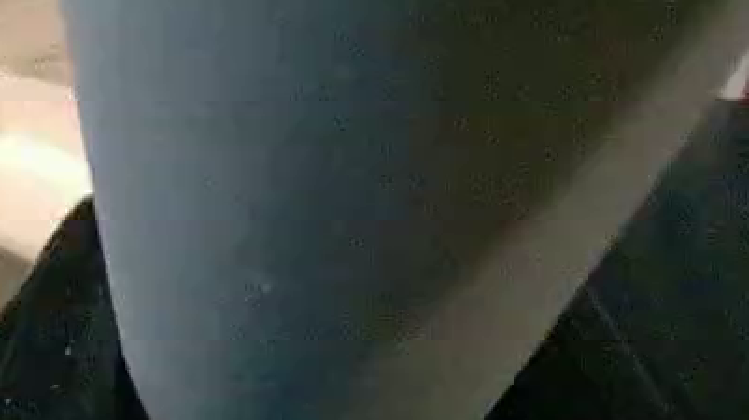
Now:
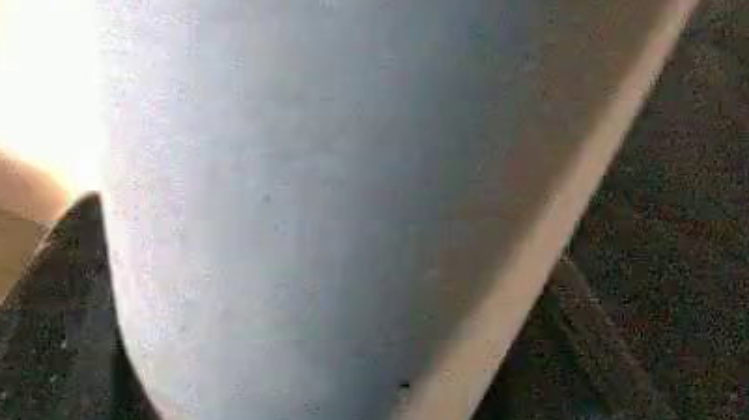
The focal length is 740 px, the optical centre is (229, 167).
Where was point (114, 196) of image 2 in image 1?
on the gripper
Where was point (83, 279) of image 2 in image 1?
on the gripper
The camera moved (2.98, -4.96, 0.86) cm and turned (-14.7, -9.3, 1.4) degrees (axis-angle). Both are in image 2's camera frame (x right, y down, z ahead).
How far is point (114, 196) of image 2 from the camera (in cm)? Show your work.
Same point in image 1: it moves with the camera, so can't triangulate
Depth by eye ≈ 6.3 cm
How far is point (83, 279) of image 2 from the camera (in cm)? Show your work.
Same point in image 1: it moves with the camera, so can't triangulate
Depth by eye ≈ 7.8 cm
